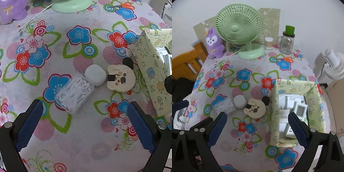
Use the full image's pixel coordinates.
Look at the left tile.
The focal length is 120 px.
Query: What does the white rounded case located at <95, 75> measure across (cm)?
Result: roughly 5.5 cm
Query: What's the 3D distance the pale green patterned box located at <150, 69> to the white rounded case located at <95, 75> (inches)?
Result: roughly 5.3 in
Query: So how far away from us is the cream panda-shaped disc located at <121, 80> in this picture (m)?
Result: roughly 0.286 m
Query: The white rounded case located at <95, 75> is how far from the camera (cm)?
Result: roughly 28.4 cm
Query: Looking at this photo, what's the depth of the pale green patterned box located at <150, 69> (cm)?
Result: roughly 24.9 cm
